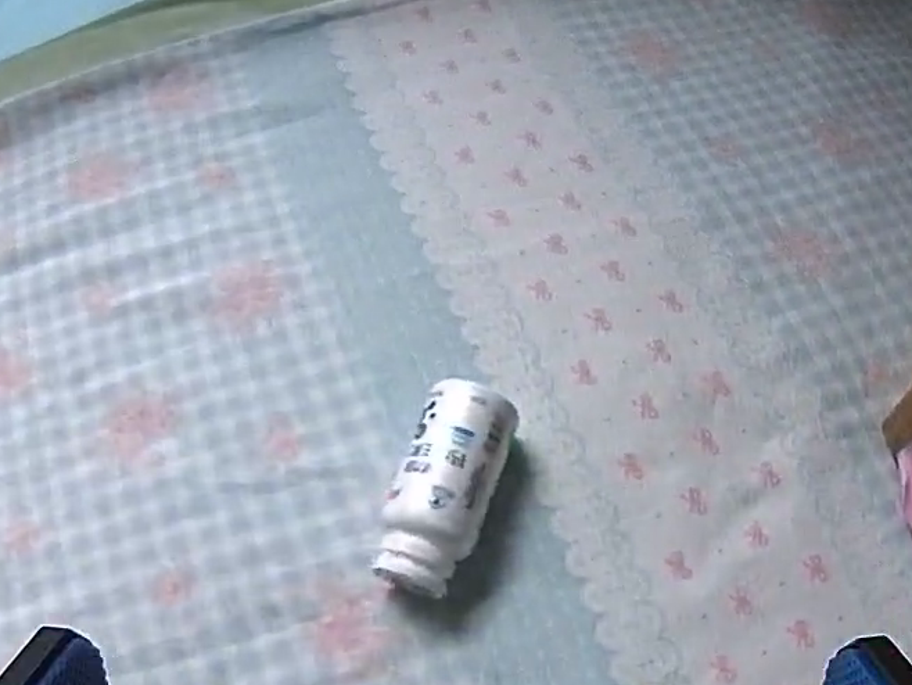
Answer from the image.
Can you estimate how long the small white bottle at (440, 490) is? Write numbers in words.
One hundred ten millimetres.
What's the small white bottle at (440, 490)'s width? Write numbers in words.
Forty-seven millimetres.
